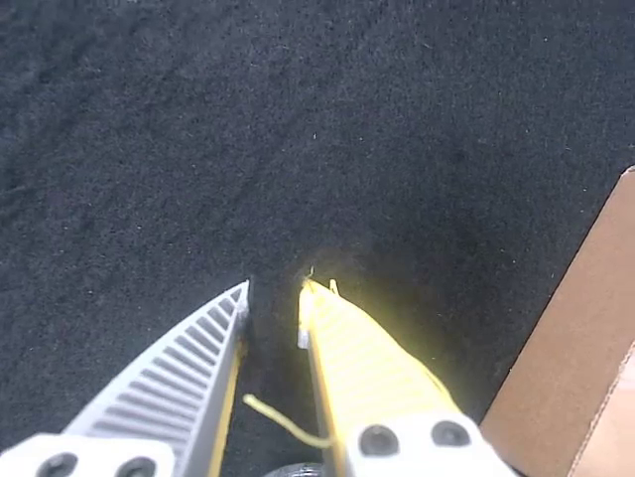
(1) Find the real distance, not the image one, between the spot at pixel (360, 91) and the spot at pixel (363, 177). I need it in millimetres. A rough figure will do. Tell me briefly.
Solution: Approximately 33 millimetres.
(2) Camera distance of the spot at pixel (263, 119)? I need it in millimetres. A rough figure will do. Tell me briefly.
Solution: Close to 165 millimetres.
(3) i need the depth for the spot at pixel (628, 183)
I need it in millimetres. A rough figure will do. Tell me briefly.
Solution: That's 193 millimetres.
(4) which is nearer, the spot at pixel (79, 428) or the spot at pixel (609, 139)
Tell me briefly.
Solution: The spot at pixel (79, 428) is closer to the camera.
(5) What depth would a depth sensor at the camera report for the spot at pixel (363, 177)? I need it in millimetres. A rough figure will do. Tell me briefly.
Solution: Roughly 173 millimetres from the viewpoint.
